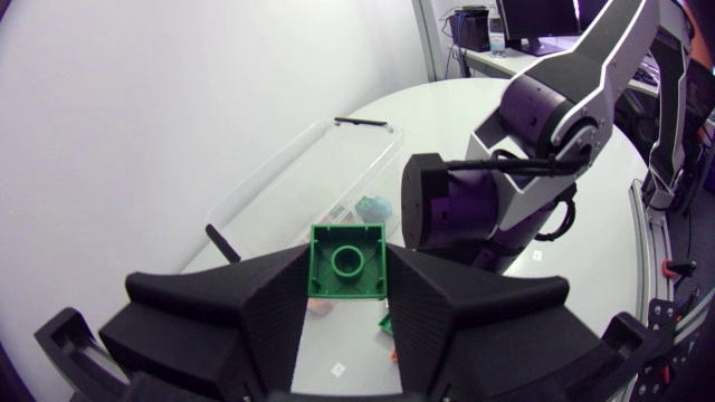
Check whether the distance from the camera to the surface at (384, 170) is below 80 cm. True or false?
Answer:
true
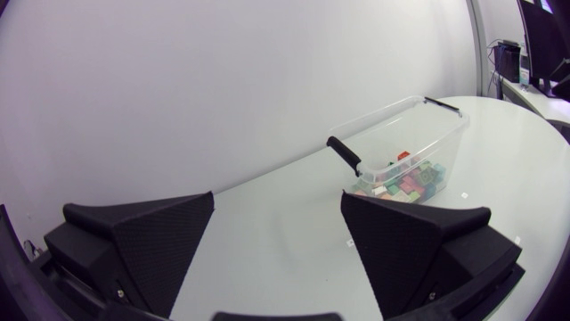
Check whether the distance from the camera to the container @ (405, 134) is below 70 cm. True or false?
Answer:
true
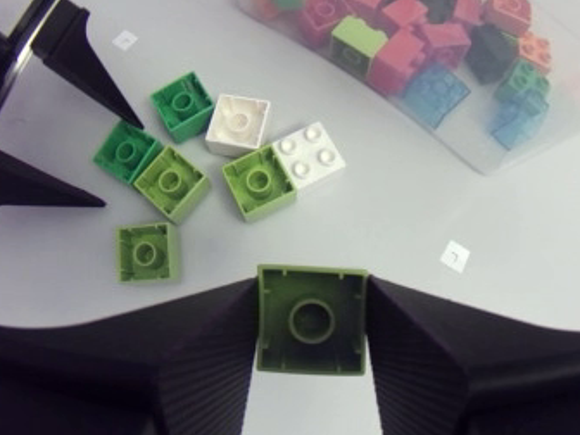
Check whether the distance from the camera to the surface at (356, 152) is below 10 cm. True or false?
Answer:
false
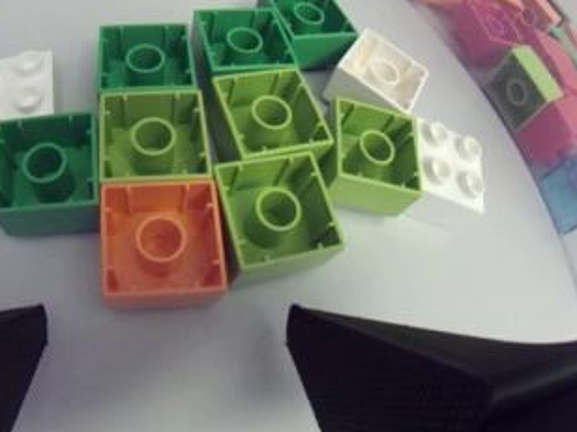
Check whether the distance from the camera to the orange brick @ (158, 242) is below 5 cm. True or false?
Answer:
false
